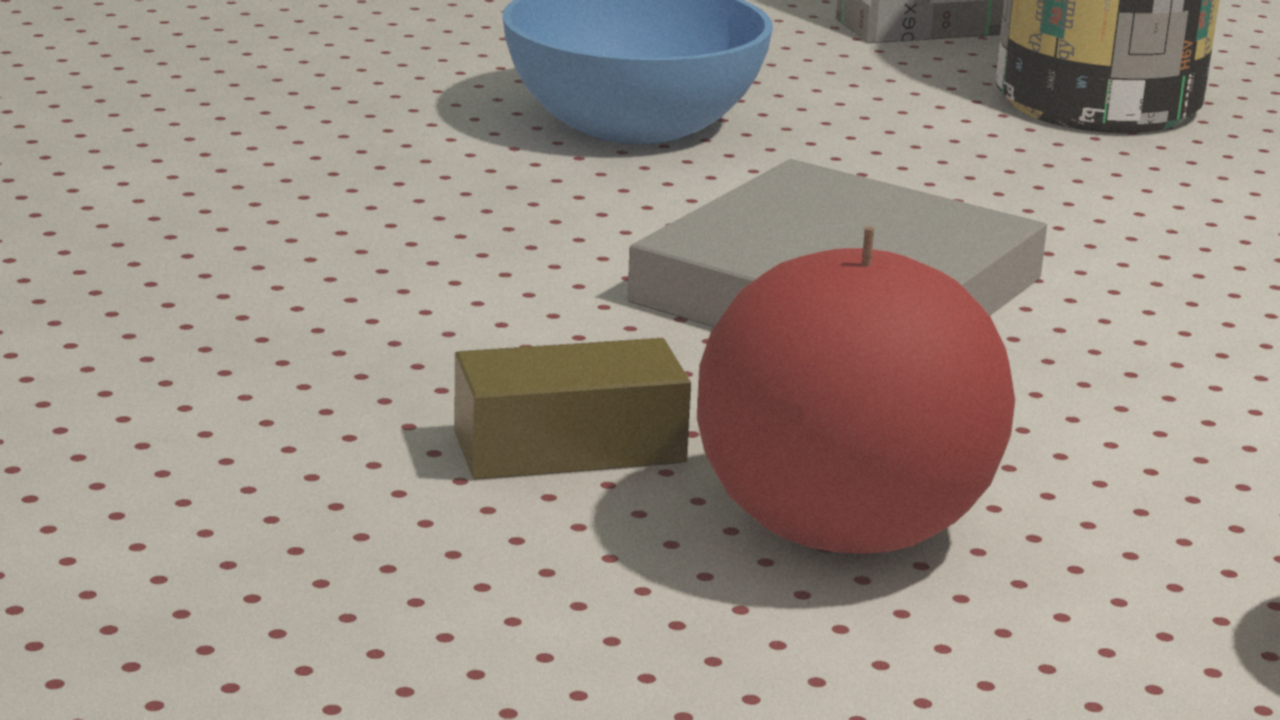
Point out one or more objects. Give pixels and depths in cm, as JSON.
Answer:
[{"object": "box", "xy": [571, 407], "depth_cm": 64.9}]

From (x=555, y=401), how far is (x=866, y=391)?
0.342 ft

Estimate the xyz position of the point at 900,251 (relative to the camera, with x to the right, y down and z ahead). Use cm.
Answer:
(8.4, -3.5, 76.2)

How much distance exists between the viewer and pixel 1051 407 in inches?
27.92

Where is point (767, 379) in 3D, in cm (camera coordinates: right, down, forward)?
(3.2, 0.5, 58.7)

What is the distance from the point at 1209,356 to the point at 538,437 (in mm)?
231

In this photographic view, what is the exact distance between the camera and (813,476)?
585mm

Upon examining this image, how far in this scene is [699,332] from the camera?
0.748m

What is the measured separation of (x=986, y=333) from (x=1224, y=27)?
53.3 centimetres

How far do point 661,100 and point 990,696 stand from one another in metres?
0.364

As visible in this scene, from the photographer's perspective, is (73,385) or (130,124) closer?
(73,385)

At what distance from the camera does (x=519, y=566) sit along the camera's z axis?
24.02 inches

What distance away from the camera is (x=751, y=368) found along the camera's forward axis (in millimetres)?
591

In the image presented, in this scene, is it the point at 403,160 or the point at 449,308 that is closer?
the point at 449,308

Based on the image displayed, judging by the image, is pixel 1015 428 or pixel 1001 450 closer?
pixel 1001 450

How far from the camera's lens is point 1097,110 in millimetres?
931

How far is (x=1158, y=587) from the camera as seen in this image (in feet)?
2.014

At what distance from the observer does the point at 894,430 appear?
22.82 inches
